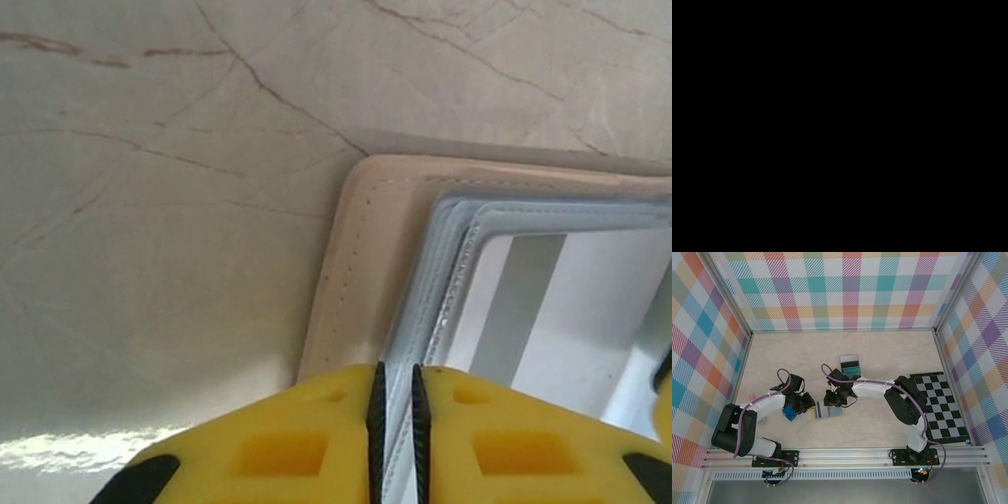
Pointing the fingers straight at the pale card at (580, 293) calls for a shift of 3.5 cm right and 0.3 cm up.
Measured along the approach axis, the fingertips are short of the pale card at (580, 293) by 2.3 cm.
